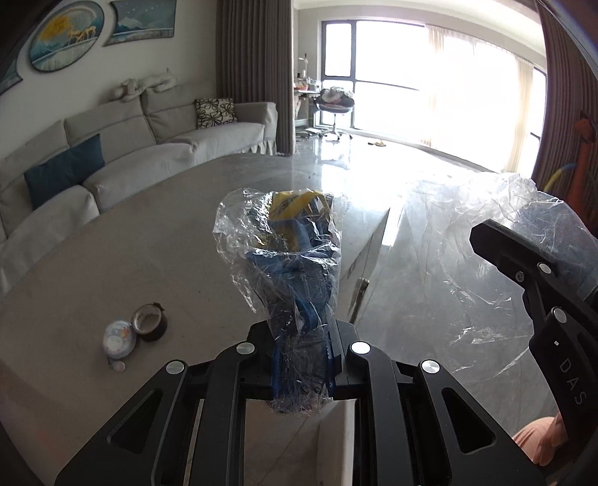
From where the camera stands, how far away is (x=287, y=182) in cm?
58.3

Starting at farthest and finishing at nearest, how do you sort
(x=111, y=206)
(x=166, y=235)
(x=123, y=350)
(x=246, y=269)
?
(x=111, y=206), (x=166, y=235), (x=123, y=350), (x=246, y=269)

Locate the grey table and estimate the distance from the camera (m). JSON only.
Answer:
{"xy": [130, 239], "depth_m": 0.385}

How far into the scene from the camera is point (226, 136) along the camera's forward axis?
4.854 feet

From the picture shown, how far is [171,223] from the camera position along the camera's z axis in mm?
431

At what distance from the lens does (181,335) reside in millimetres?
233

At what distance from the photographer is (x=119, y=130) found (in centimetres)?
115.9

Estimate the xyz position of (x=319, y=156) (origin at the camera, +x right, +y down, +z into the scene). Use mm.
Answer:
(204, -992, 2255)

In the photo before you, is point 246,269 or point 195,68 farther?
point 195,68

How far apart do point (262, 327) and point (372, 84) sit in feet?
13.172

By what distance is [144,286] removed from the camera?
0.950 feet

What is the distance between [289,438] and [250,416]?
0.042m

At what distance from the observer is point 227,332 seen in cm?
24.3

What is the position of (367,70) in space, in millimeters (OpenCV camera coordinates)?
(1085, -2883, 2704)

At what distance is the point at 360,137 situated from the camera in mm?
3198

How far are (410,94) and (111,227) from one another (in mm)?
3875

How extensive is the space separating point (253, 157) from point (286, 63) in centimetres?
159.5

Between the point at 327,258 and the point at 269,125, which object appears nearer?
the point at 327,258

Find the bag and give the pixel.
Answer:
(467, 239)
